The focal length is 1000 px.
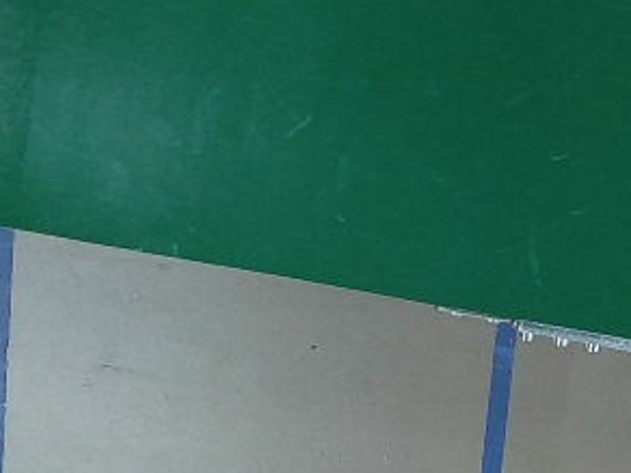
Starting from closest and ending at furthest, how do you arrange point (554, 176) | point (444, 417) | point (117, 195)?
point (554, 176) < point (117, 195) < point (444, 417)

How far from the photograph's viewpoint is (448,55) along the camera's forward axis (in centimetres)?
40.4

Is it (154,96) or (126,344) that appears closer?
(154,96)

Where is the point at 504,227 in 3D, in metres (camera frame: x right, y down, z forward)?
(0.077, -0.004, 0.405)

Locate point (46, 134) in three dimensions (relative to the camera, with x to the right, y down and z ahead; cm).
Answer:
(-10.9, -4.1, 43.0)

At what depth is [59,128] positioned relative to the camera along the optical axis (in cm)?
42.9

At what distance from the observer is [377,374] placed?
0.490 meters

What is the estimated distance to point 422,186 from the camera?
40.9 cm

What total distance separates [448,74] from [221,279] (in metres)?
0.160

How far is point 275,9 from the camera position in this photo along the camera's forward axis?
413 millimetres

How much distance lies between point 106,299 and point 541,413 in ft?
0.719

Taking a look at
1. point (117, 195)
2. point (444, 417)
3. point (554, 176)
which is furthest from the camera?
point (444, 417)

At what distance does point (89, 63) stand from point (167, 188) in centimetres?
5.9

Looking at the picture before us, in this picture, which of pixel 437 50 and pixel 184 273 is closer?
pixel 437 50

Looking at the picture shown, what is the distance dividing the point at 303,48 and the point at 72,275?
0.173 metres

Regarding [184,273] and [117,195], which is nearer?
[117,195]

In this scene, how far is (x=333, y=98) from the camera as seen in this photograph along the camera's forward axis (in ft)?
1.352

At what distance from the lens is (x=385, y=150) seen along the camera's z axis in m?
0.411

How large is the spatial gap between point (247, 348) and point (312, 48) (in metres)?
0.160

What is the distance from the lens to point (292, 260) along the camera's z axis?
419mm

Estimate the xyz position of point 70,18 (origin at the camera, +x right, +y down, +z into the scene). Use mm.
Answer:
(-98, -88, 425)

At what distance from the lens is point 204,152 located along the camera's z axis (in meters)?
0.421
